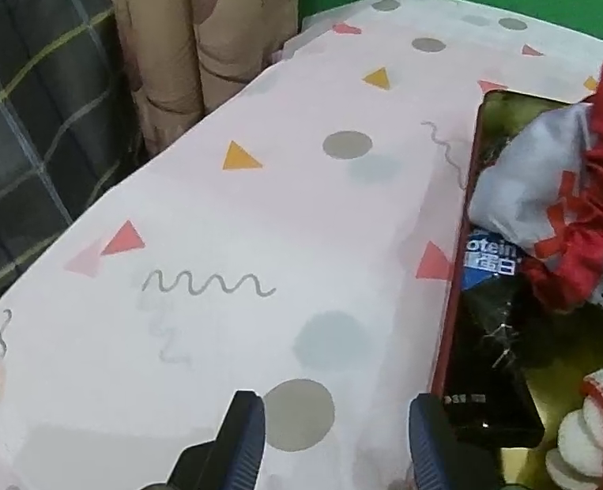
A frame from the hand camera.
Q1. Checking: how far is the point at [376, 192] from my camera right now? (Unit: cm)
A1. 27.6 centimetres or so.

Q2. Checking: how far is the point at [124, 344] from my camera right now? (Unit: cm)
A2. 22.2 centimetres or so.

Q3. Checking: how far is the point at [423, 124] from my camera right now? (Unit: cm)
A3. 32.1 centimetres or so.

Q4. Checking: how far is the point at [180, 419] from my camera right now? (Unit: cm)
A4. 19.3 centimetres or so.

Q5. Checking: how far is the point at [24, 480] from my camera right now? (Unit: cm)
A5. 17.6 centimetres or so.

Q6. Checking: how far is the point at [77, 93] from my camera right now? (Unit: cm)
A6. 61.8 centimetres or so.

